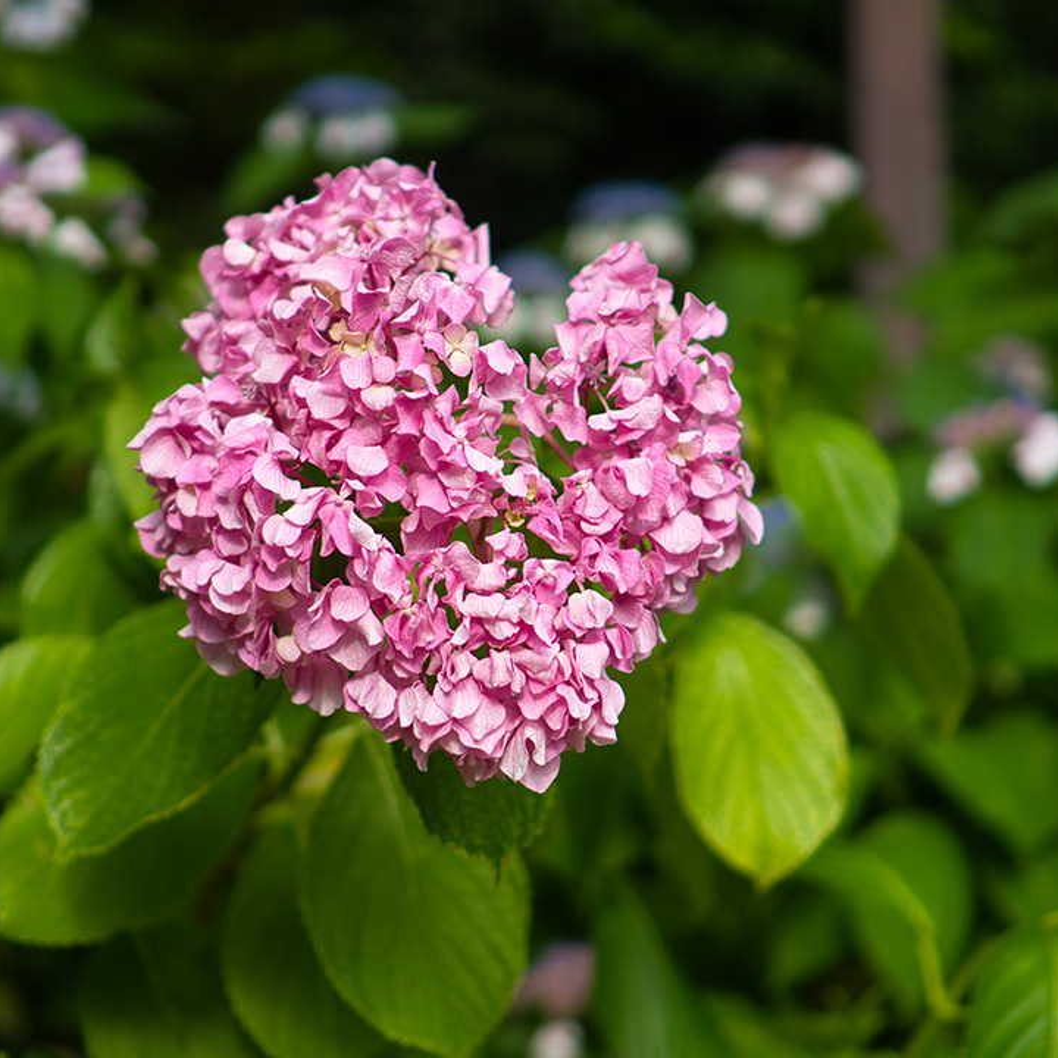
Q1. Distance of the green leaf at (756, 747) from camera < 20cm?
A. No
B. Yes
A1. A

Q2. please estimate depth for pixel (350, 398)
A. 23.8cm
B. 14.4cm
C. 39.4cm
D. 8.7cm
A2. C

Q3. Who's closer to the camera, pixel (823, 476) or pixel (372, 688)?
A. pixel (372, 688)
B. pixel (823, 476)
A3. A

